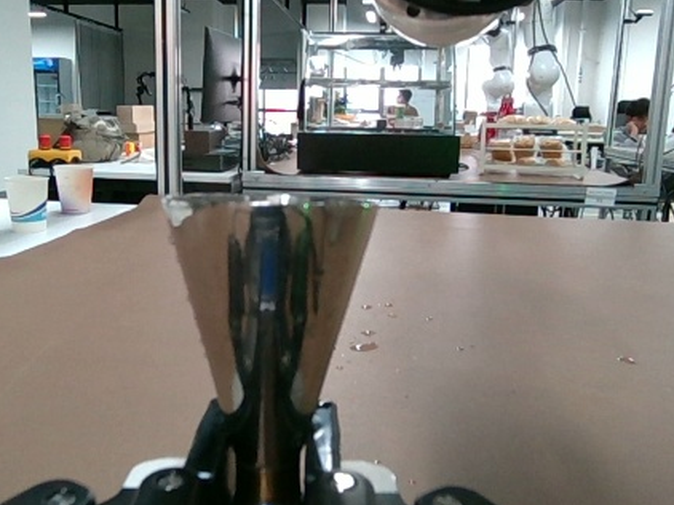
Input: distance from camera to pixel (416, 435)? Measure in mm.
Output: It's about 380 millimeters away.
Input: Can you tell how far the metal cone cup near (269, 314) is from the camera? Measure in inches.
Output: Its depth is about 4.4 inches.
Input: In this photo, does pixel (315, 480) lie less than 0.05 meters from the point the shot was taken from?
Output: no
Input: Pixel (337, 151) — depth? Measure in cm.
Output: 181.3 centimeters from the camera.
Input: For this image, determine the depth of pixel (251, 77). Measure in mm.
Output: 1766 millimeters from the camera.
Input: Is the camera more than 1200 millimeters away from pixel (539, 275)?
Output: no
